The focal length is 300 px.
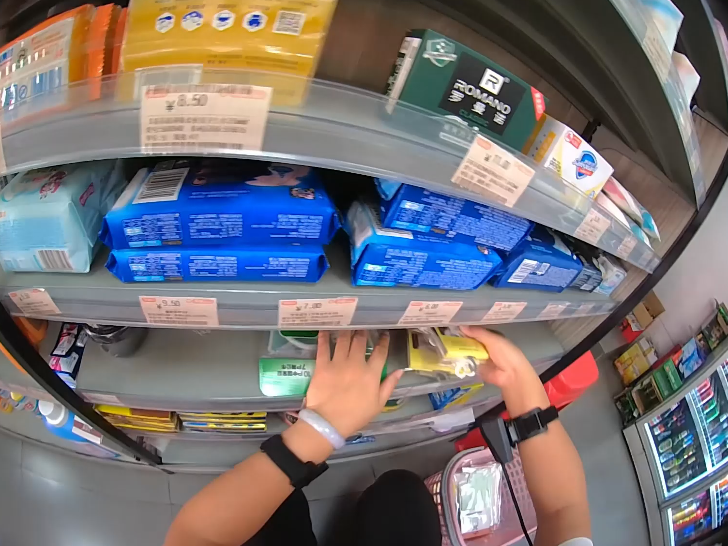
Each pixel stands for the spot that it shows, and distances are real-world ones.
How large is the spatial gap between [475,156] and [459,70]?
0.054m

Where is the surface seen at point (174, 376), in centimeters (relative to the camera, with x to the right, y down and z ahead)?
(-23.1, 12.2, 29.3)

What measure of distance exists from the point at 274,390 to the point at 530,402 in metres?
0.327

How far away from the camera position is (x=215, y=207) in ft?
0.507

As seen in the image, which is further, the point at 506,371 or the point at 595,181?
the point at 506,371

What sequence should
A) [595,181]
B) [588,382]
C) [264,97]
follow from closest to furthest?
[264,97] < [595,181] < [588,382]

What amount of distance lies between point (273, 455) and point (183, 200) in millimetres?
252

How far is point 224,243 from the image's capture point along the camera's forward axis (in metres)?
0.171

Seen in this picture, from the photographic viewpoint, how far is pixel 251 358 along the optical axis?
1.085 ft

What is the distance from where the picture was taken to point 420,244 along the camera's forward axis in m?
0.226

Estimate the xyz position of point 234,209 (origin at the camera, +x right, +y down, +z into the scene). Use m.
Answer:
(-0.075, -0.038, 0.159)

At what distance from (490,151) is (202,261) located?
185 mm

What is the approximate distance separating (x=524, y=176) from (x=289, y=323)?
0.187m

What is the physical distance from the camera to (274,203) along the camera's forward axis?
0.167 m

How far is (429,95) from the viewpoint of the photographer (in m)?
0.144

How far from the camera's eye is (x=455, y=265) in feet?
0.790

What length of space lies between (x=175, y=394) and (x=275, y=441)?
14.0cm

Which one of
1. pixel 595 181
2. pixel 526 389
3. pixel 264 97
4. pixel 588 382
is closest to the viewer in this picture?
pixel 264 97

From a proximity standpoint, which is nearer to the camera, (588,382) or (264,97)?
(264,97)

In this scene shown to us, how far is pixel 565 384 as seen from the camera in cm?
64.5

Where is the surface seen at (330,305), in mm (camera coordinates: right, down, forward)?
(-24, 23, 207)

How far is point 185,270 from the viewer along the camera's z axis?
172 mm
